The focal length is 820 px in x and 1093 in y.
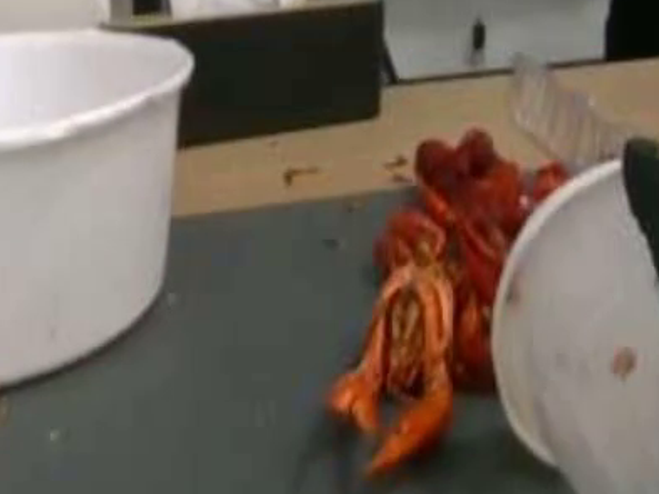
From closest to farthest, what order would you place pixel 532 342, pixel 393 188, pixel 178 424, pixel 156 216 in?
pixel 532 342 < pixel 178 424 < pixel 156 216 < pixel 393 188

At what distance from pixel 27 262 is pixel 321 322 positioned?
142 mm

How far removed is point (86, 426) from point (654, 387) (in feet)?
0.68

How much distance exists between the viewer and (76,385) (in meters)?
0.35

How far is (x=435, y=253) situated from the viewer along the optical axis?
41.0cm

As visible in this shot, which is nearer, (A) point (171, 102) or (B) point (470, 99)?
(A) point (171, 102)

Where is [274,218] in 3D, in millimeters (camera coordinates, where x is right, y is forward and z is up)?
(-36, 510, 14)

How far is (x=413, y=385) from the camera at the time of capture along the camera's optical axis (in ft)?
1.13

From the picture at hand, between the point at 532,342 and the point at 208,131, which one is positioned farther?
the point at 208,131

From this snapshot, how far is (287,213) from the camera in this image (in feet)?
1.69

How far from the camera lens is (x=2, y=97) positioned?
1.547 ft

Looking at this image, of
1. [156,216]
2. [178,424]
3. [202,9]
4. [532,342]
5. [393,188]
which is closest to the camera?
[532,342]

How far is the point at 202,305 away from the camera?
41.3cm

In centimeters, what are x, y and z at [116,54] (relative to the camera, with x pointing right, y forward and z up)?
(-12.5, 46.4, 8.5)

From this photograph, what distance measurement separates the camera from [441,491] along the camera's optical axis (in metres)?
0.30

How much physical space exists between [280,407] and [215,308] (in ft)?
0.28

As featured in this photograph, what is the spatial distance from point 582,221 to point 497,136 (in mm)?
404

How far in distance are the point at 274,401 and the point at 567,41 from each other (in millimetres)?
2995

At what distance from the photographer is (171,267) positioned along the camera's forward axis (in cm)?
45.2

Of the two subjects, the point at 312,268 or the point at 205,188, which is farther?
the point at 205,188

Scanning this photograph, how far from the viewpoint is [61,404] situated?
0.34 m

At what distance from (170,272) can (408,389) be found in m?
0.16

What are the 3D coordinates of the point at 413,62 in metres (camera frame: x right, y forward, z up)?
(0.293, 2.981, 0.501)
